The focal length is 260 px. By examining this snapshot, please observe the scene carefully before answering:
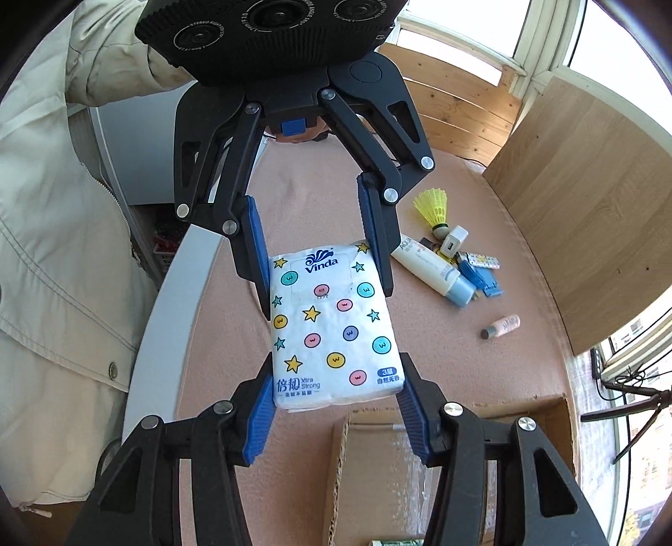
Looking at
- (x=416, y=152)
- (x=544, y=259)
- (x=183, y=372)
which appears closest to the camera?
(x=416, y=152)

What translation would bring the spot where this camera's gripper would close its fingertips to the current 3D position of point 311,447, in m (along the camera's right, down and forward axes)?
(-0.024, 0.103, 0.071)

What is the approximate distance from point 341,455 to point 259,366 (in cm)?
11.7

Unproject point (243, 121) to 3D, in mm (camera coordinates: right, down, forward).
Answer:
(-44, -81, 98)

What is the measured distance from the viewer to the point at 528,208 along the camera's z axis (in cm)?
45.4

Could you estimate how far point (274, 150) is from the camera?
0.483 meters

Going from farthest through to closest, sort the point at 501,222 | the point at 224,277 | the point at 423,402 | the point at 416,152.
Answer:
1. the point at 501,222
2. the point at 224,277
3. the point at 416,152
4. the point at 423,402

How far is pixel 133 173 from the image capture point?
687mm

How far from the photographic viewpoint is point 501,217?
490 mm

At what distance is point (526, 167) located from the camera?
17.80 inches

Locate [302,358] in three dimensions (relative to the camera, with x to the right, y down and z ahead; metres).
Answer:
(-0.014, 0.026, 0.098)

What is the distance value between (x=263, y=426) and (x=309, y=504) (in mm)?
163

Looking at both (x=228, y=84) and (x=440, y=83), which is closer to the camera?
(x=228, y=84)

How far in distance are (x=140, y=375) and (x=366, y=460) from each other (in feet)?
0.793

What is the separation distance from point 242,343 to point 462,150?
780 millimetres

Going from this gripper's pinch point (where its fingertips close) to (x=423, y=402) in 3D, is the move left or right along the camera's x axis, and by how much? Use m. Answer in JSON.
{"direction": "right", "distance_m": 0.029}

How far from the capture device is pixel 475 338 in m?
0.293

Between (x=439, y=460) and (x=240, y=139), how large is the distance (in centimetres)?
14.8

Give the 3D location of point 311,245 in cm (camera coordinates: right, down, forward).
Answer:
(-3.3, -6.0, 33.6)

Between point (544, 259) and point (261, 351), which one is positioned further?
point (544, 259)

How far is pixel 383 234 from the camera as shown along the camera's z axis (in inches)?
4.50

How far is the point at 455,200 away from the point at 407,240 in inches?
9.37

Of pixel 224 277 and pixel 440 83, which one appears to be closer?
pixel 224 277

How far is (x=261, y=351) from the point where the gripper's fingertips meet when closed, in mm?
141

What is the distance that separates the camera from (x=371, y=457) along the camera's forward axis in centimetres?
20.1

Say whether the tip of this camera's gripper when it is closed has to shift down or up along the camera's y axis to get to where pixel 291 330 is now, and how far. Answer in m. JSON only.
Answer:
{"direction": "up", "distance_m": 0.021}

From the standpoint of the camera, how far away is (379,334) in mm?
100
